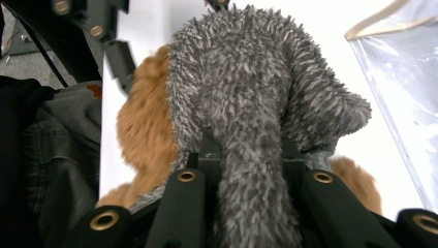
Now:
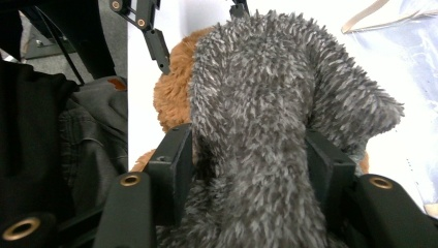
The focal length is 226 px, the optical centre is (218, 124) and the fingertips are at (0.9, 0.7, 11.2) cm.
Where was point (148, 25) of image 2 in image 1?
[106, 34]
